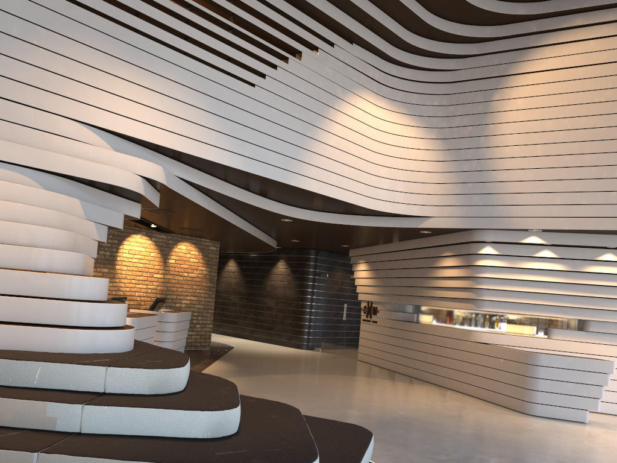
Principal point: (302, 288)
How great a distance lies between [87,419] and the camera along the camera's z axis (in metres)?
2.96

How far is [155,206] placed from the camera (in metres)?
6.40

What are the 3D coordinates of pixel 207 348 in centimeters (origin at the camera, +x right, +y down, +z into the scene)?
(-221, 139, 1241)

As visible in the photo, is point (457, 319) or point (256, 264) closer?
point (457, 319)

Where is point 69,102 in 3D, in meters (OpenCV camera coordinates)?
(-2.15, -1.72, 4.91)

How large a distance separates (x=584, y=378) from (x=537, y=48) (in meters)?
4.86

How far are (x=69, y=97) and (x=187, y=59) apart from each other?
4.78ft

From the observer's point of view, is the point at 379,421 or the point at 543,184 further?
the point at 543,184

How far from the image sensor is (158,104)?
5.57 metres

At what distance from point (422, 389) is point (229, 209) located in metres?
4.48

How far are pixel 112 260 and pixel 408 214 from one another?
19.3 ft

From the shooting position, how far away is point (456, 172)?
27.5 ft

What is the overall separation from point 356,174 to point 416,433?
397cm

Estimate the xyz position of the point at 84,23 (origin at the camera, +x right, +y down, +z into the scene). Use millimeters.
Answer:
(-2035, -2484, 4966)

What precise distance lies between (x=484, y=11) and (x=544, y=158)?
229 cm

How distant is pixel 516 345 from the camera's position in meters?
8.76

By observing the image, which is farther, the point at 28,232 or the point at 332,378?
the point at 332,378

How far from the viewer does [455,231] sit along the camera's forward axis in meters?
8.71

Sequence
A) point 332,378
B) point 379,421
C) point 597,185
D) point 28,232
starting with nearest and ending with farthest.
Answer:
1. point 28,232
2. point 379,421
3. point 597,185
4. point 332,378

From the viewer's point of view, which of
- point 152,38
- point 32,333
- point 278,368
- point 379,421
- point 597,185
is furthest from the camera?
point 278,368

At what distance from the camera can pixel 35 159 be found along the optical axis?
4.65 metres

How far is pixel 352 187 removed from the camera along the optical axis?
7986 millimetres

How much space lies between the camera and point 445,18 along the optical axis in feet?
26.2
